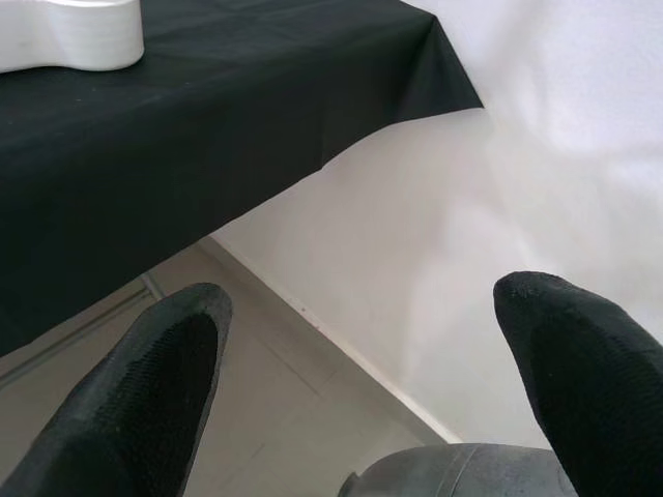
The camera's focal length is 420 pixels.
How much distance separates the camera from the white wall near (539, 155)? About 18.2 inches.
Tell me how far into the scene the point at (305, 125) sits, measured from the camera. About 14.3 inches.
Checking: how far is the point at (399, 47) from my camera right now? About 16.2 inches.
